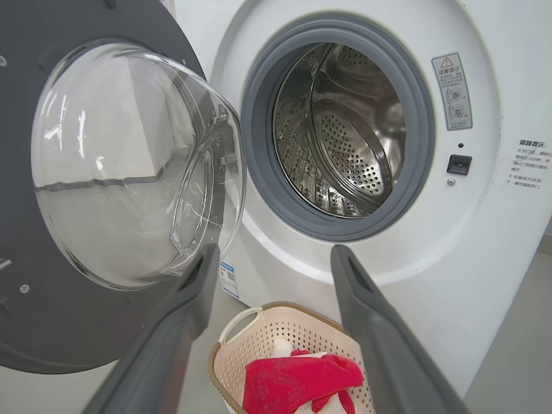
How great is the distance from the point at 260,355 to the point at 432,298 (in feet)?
1.140

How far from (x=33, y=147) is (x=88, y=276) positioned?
0.126m

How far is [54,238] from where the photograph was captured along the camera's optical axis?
227 millimetres

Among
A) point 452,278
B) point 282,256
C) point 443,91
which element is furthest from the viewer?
point 282,256

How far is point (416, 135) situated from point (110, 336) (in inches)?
16.28

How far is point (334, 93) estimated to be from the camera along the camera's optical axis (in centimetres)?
70.7

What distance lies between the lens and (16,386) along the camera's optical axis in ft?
1.857

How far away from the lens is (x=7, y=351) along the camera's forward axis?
8.03 inches

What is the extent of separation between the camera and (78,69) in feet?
0.762

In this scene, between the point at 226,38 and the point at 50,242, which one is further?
the point at 226,38

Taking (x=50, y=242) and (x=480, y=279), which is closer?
(x=50, y=242)

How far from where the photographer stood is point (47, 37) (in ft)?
0.672

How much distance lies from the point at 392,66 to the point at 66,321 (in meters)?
0.435

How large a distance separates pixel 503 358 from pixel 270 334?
0.493 metres

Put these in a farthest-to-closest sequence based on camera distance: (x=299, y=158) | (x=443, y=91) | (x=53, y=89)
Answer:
(x=299, y=158) → (x=443, y=91) → (x=53, y=89)

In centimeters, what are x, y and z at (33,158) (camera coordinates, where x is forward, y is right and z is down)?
(20.6, -18.9, -3.7)

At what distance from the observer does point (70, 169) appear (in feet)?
0.767

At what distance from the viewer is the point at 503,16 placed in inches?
9.97

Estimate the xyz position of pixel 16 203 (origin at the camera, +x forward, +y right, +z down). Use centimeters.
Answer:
(19.6, -19.3, -0.3)

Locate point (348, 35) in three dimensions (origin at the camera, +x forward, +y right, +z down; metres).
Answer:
(0.353, 0.090, -0.215)

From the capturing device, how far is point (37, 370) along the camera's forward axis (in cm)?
23.4

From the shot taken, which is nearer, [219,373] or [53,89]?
[53,89]

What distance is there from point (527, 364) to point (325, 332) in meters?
0.442
